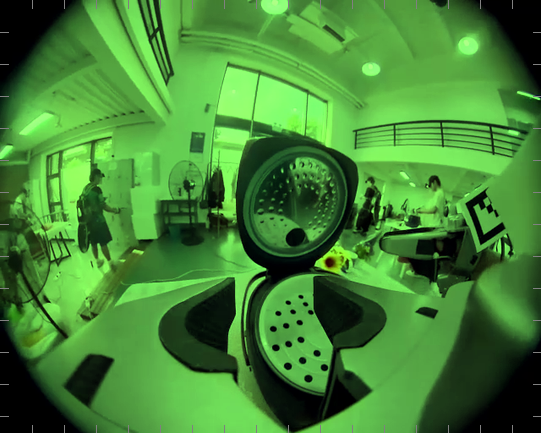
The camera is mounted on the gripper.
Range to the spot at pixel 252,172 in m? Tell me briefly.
Estimated at 0.19 m.
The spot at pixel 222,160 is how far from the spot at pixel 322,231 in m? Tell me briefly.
Roughly 3.16 m in a straight line.
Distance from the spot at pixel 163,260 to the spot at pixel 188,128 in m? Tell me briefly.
approx 2.57 m
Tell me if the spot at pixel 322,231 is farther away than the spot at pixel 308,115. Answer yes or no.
No.
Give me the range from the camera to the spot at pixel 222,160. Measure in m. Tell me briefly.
About 2.80 m.
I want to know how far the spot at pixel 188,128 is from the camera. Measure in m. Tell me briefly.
Roughly 2.09 m from the viewpoint.
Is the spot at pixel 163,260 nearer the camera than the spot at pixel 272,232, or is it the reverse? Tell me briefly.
Pretty sure it's the spot at pixel 272,232.
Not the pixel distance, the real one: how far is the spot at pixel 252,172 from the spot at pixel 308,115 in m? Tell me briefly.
Approximately 4.71 m.
